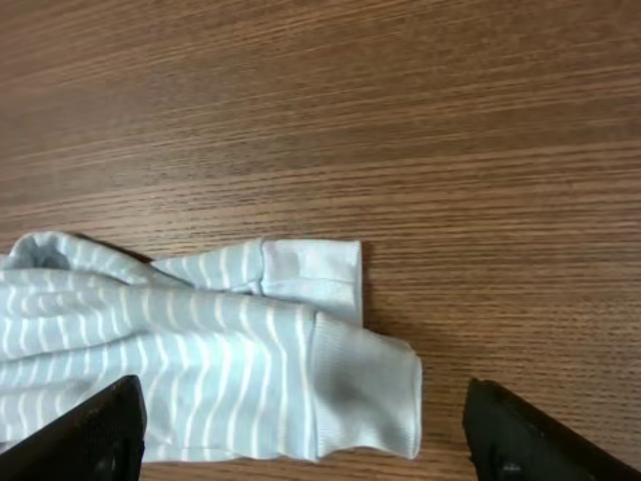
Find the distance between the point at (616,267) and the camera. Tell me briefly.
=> Along the camera's viewing axis, the point at (616,267) is 5.3 inches out.
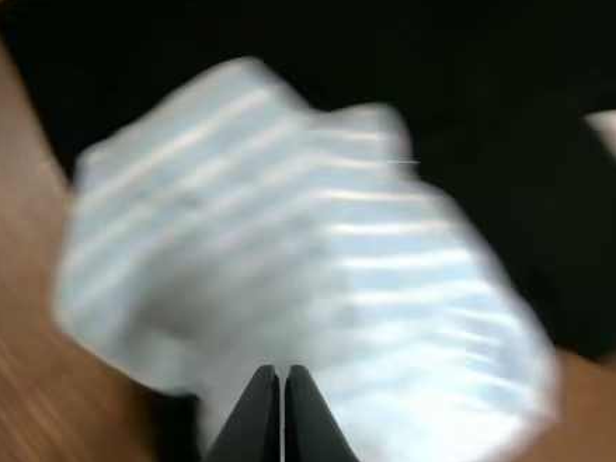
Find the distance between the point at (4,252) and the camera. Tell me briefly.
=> Along the camera's viewing axis, the point at (4,252) is 6.7 inches out.
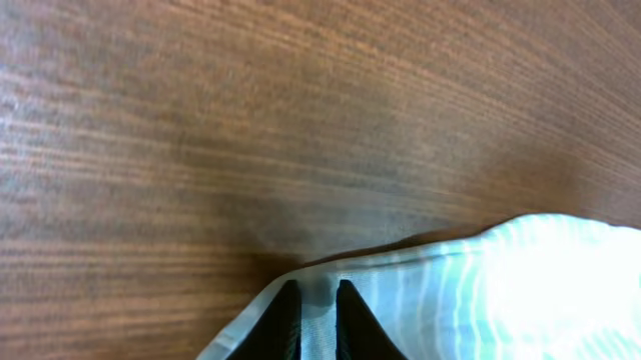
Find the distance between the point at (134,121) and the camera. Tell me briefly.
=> Along the camera's viewing axis, the point at (134,121) is 3.1 inches out.
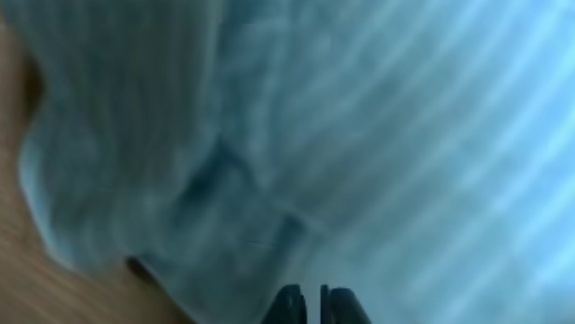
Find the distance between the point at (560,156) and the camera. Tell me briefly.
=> Along the camera's viewing axis, the point at (560,156) is 5.4 inches out.
